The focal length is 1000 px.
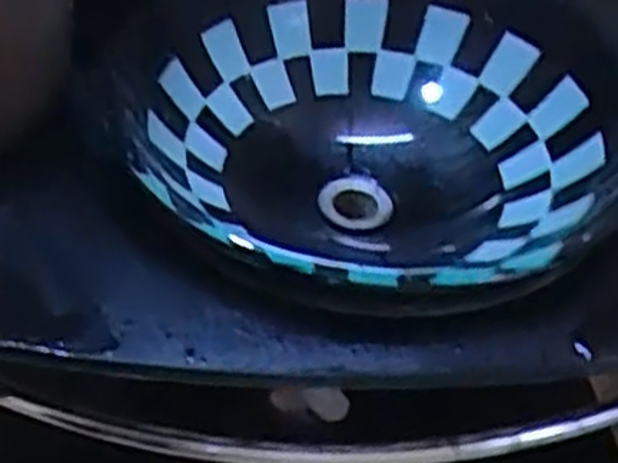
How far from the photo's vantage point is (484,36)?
0.910 m

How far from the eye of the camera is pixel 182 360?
2.065 feet

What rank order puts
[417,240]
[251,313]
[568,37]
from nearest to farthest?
[251,313] → [417,240] → [568,37]

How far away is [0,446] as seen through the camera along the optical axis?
0.892m

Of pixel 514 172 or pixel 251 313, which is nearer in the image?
pixel 251 313

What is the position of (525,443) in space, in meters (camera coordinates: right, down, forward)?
(0.164, 0.162, 0.776)

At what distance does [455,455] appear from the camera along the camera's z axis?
761 millimetres

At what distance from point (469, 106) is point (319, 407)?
0.374 metres

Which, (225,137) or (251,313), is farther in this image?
(225,137)

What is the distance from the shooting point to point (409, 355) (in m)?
0.646

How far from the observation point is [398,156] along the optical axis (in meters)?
0.908

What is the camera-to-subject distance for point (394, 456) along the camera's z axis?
0.756 m

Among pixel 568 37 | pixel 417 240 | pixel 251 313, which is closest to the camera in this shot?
pixel 251 313

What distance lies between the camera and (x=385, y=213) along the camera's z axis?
889 mm

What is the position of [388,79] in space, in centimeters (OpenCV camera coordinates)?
(7.2, -14.0, 96.1)

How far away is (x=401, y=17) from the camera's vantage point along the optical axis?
941 mm

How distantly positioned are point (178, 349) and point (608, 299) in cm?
34.5

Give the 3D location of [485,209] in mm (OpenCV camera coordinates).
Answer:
(132, -16, 783)

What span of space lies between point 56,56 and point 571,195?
0.402 meters

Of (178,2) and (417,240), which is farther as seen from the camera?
(178,2)

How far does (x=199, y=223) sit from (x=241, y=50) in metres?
0.272

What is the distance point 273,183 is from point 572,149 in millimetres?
243

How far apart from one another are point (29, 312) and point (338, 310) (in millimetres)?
211
